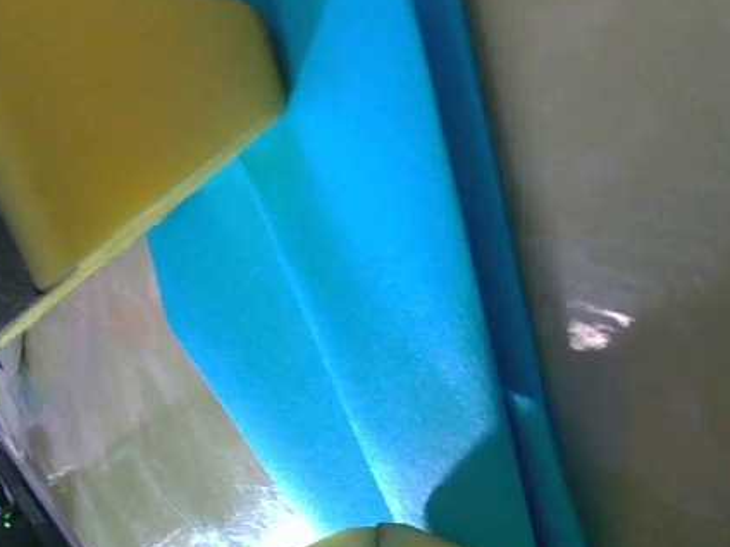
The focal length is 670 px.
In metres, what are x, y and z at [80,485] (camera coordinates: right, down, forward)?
(-0.123, 0.092, 0.284)

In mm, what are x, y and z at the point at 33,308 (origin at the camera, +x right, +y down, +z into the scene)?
(-37, 4, 74)

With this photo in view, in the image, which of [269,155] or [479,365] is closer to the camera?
[479,365]

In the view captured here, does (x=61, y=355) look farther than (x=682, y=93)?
Yes

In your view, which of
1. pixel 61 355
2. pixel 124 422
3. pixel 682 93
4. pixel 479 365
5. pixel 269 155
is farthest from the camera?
pixel 61 355

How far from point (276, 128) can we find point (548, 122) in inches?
1.64

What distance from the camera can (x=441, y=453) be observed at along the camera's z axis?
8.4 cm

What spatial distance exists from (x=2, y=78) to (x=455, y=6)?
0.148ft

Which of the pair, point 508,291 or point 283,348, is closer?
point 508,291

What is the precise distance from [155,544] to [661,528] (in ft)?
0.62

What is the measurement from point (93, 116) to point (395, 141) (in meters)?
0.03

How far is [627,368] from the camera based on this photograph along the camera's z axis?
0.207 ft

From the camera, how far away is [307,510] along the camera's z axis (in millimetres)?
122

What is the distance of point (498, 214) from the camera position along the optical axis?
0.224 feet

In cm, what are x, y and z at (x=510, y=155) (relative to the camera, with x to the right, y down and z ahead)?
(1.4, -1.2, 6.7)

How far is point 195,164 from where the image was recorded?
80 mm

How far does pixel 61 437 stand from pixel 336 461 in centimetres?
22.3

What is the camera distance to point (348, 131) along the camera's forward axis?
80 millimetres

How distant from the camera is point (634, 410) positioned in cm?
6.4

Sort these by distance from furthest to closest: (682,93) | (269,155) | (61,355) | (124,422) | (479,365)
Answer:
(61,355) > (124,422) > (269,155) > (479,365) > (682,93)

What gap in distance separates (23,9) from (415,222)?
0.150 ft

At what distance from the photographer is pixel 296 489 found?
4.84 inches

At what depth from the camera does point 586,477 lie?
0.232 feet
